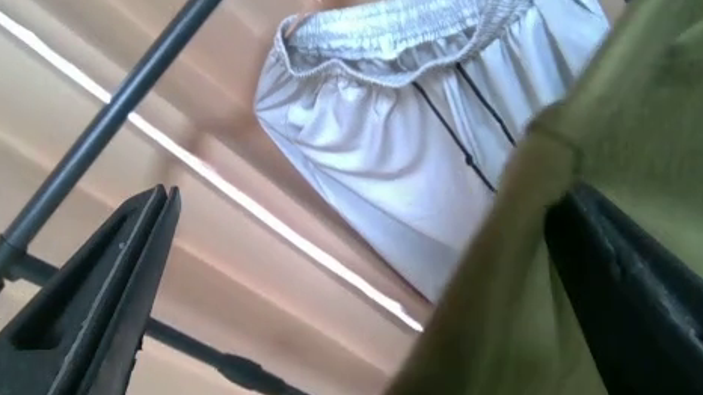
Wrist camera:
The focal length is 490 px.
Camera distance of the spot at (62,244)? In centimetres, please.
about 61.2 cm

Length of the straight line joining the spot at (313,300) and the spot at (62,244)? In centimetres, please.
about 43.2 cm

Camera distance of the spot at (240,113)? In centimetres, please.
about 69.2 cm

distance from camera to the spot at (284,67)? In centimetres, please.
about 57.5 cm

Nearer to camera: the spot at (462,186), or the spot at (313,300)?
the spot at (462,186)

What's the depth to the spot at (281,294)? In centimetres, please.
about 86.8 cm

